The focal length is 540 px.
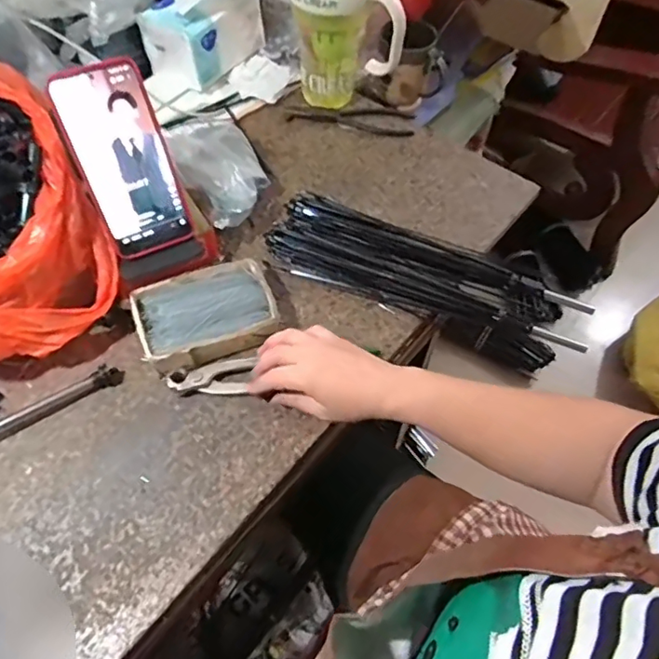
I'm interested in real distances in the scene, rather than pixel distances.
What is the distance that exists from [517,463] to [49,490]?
1.292ft

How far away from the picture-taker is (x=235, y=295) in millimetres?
543

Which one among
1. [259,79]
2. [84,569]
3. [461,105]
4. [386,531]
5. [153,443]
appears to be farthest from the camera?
[461,105]

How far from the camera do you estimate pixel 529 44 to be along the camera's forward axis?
0.972 metres

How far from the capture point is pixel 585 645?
0.238 m

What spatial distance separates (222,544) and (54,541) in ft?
0.445

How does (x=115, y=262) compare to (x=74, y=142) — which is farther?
(x=115, y=262)

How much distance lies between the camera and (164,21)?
0.663 m

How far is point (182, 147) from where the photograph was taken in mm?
583

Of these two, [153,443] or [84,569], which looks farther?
[153,443]

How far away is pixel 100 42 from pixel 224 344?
0.459 m

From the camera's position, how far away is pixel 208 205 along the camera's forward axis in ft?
1.889

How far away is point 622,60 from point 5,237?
1.198 metres

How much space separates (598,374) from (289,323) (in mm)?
1267

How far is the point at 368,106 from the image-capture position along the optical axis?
0.759 m

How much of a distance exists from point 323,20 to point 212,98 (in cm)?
18.1

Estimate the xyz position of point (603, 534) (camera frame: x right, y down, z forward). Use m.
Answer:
(0.151, 0.113, 0.298)

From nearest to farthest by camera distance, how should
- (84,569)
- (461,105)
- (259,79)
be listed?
(84,569), (259,79), (461,105)

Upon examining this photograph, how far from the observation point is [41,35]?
26.96 inches

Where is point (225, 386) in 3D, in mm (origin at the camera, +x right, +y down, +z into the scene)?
(-98, 54, 512)

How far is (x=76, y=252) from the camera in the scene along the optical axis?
1.620 ft

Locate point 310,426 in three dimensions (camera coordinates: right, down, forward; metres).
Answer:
(-0.018, 0.090, 0.500)
